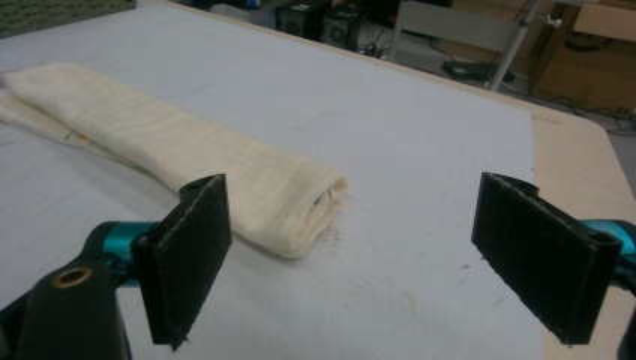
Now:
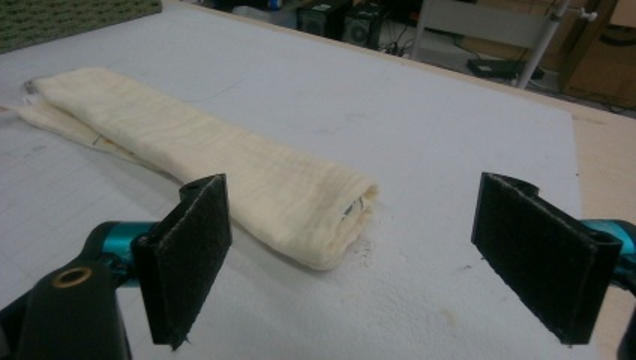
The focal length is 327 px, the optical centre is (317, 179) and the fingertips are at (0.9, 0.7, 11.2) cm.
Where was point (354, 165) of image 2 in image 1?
[326, 161]
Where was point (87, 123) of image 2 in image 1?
[59, 119]
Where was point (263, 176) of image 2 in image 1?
[236, 170]
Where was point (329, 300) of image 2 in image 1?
[299, 286]
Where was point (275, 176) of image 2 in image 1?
[248, 170]
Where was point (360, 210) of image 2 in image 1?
[329, 201]
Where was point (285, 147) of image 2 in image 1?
[259, 143]
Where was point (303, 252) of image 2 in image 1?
[273, 241]
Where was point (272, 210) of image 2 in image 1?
[245, 202]
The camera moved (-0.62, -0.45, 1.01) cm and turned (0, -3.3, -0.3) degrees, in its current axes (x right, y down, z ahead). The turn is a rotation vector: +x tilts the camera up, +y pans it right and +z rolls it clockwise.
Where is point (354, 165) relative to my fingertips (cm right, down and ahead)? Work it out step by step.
Match in image 1: (326, 161)
Lens distortion: small
Without the rotation = (326, 161) rotated by (0, 3.3, 0.3) degrees = (345, 161)
Disparity in x = 345 - 354 = -9 px, too small to triangulate
Depth by eye ≈ 26.1 cm
Right of the camera = (x - centre x) * depth / focal length = (354 - 317) * 26.1 / 327 = 3.0 cm
Down from the camera = (y - centre y) * depth / focal length = (165 - 179) * 26.1 / 327 = -1.1 cm
Offset = (right, down, depth) - fingertips = (3.0, -1.1, 26.1) - (0.9, 0.7, 11.2) = (2.1, -1.8, 14.9) cm
Is that point where the fingertips would close? no
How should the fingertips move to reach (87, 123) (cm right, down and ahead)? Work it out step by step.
Match in image 1: (59, 119)
Lens distortion: small
Without the rotation = (59, 119) rotated by (0, 3.3, 0.3) degrees = (89, 120)
Disparity in y = 120 - 123 = -3 px, too small to triangulate
Depth by eye ≈ 25.5 cm
Right of the camera ≈ -18.1 cm
Down from the camera ≈ -4.4 cm
Offset = (right, down, depth) - fingertips = (-18.1, -4.4, 25.5) - (0.9, 0.7, 11.2) = (-19.0, -5.1, 14.3) cm
Is that point where the fingertips would close? no
